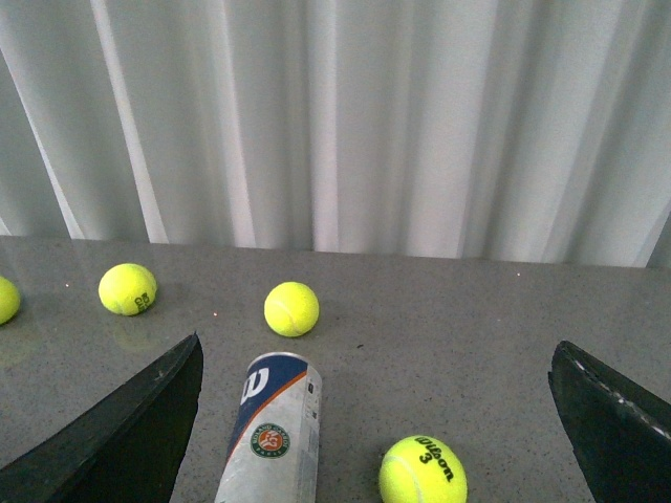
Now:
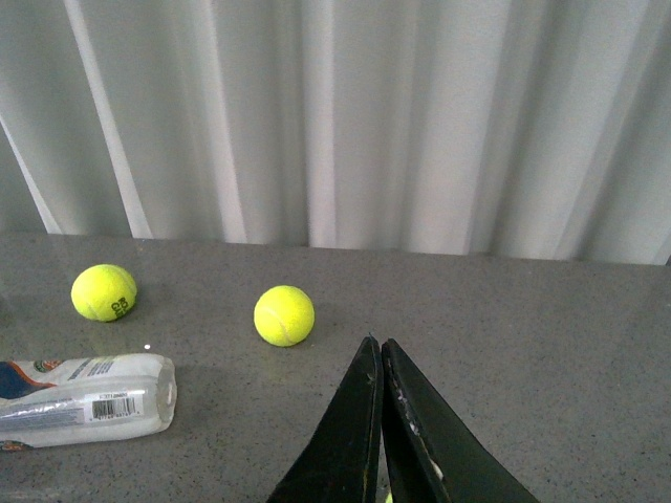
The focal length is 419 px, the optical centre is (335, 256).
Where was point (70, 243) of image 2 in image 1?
[93, 247]
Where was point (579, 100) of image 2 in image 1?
[559, 115]
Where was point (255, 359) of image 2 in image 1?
[265, 349]
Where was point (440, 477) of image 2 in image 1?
on the gripper
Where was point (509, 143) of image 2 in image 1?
[497, 154]
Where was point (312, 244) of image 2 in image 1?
[317, 248]
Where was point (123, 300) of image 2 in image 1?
[145, 295]
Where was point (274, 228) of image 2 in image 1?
[281, 233]
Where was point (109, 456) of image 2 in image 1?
hidden
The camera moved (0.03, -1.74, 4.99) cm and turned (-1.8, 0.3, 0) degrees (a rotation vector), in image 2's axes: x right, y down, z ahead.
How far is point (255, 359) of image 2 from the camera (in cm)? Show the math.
Same point in image 1: (265, 349)
Lens distortion: small
Without the rotation = (265, 349) rotated by (1.8, -0.3, 0) degrees = (263, 335)
Parallax in y = 335 - 359 = -24 px
Pixels from centre = 335 - 256 = 79 px
Depth = (focal length * move down - pixels from centre * move ahead) / parallax = (419 * (-1.74) - 79 * 4.99) / (-24) = (-729.06 - 394.21) / (-24) = -1123.27 / (-24) = 46.8 cm
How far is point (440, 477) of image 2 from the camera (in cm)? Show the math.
Same point in image 1: it moves with the camera, so can't triangulate
Estimated depth: about 6.0 cm
